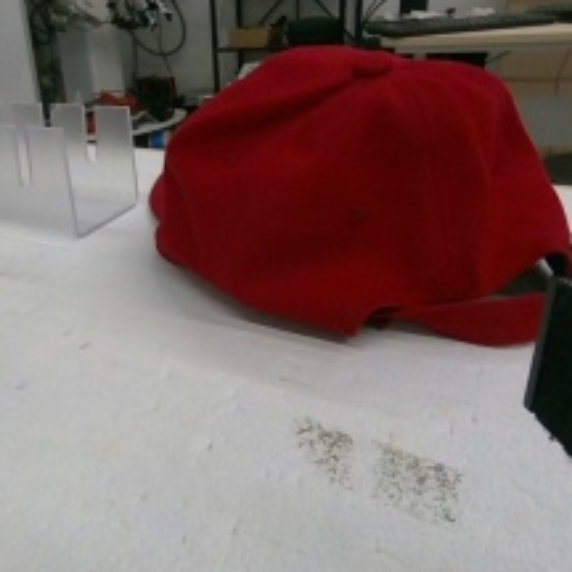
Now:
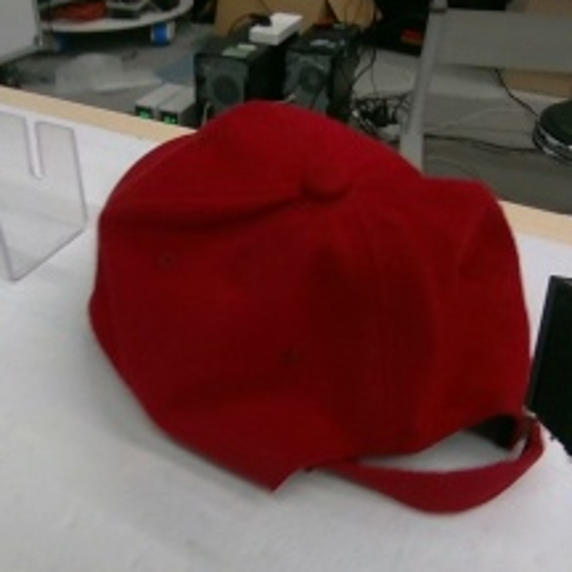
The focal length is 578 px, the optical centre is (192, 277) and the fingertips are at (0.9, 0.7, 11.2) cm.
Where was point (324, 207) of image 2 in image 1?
[374, 81]
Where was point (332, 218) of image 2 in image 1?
[383, 86]
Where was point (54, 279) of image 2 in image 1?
[114, 235]
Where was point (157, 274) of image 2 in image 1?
[228, 165]
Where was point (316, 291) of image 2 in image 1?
[376, 145]
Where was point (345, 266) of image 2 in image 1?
[400, 123]
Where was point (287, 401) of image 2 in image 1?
[356, 259]
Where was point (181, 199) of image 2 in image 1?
[246, 102]
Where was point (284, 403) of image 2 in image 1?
[354, 262]
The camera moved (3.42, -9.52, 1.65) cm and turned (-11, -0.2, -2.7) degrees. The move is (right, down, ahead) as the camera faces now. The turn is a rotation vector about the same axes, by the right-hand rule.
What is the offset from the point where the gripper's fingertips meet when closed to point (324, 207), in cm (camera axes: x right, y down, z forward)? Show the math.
In image 1: (374, 81)
Lens distortion: small
Corrected for the turn = (374, 81) rotated by (11, 0.2, 2.7) degrees = (405, -43)
Parallax in y = -43 - 207 = -250 px
Pixels from centre = -43 - 277 = -320 px
Depth = (focal length * move down - pixels from centre * move ahead) / parallax = (578 * (-9.52) - (-320) * 1.65) / (-250) = (-5502.56 - (-528)) / (-250) = -4974.56 / (-250) = 19.9 cm
Right of the camera = (x - centre x) * depth / focal length = (324 - 192) * 19.9 / 578 = 4.5 cm
Down from the camera = (y - centre y) * depth / focal length = (207 - 277) * 19.9 / 578 = -2.4 cm
From the fingertips = (right, down, depth) - fingertips = (4.5, -2.4, 19.9) - (0.9, 0.7, 11.2) = (3.6, -3.1, 8.7) cm
Between the fingers? no
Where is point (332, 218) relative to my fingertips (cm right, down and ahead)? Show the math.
In image 1: (383, 86)
Lens distortion: small
Corrected for the turn = (383, 86) rotated by (11, 0.2, 2.7) degrees = (414, -37)
Parallax in y = -37 - 218 = -255 px
Pixels from centre = -37 - 277 = -314 px
Depth = (focal length * move down - pixels from centre * move ahead) / parallax = (578 * (-9.52) - (-314) * 1.65) / (-255) = (-5502.56 - (-518.1)) / (-255) = -4984.46 / (-255) = 19.5 cm
Right of the camera = (x - centre x) * depth / focal length = (332 - 192) * 19.5 / 578 = 4.7 cm
Down from the camera = (y - centre y) * depth / focal length = (218 - 277) * 19.5 / 578 = -2.0 cm
From the fingertips = (right, down, depth) - fingertips = (4.7, -2.0, 19.5) - (0.9, 0.7, 11.2) = (3.8, -2.7, 8.3) cm
Between the fingers? no
